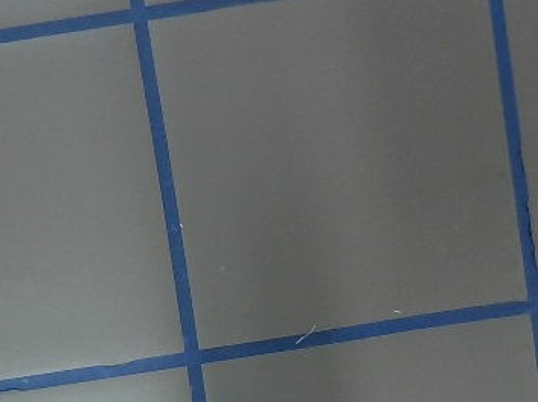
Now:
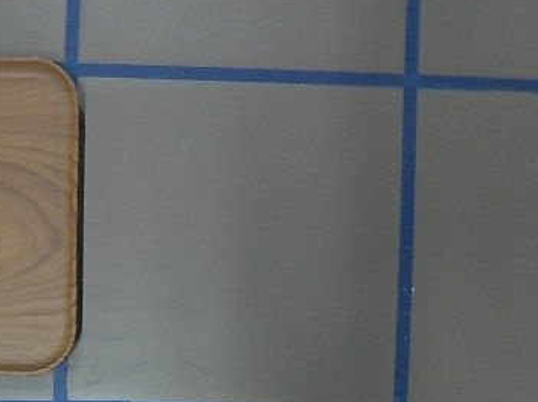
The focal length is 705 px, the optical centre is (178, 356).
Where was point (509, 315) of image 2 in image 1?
[282, 233]
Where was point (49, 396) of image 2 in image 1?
out of view
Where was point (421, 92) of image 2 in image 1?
[151, 23]
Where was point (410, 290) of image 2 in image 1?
[178, 226]
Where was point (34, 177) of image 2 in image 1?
out of view
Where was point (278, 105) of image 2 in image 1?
[10, 66]
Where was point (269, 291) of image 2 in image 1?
[37, 255]
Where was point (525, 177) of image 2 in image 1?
[271, 91]
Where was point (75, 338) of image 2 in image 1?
out of view
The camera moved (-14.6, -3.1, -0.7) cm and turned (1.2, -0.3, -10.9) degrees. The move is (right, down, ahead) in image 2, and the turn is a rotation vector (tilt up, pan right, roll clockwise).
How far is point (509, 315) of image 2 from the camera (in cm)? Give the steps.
Match in image 1: (282, 233)
Lens distortion: small
Without the rotation = (282, 233) rotated by (-1.2, 0.3, 10.9) degrees = (305, 270)
Shift in x = 305 - 509 = -204 px
Pixels from centre = 305 - 178 = 127 px
Depth = (focal length * move right - pixels from centre * move ahead) / shift = (705 * (-14.6) - 127 * (-0.7)) / (-204) = (-10293 - (-88.9)) / (-204) = -10204.1 / (-204) = 50.0 cm
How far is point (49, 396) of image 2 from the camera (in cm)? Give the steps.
Match in image 1: out of view, so can't triangulate
Estimated depth ~ 50.4 cm
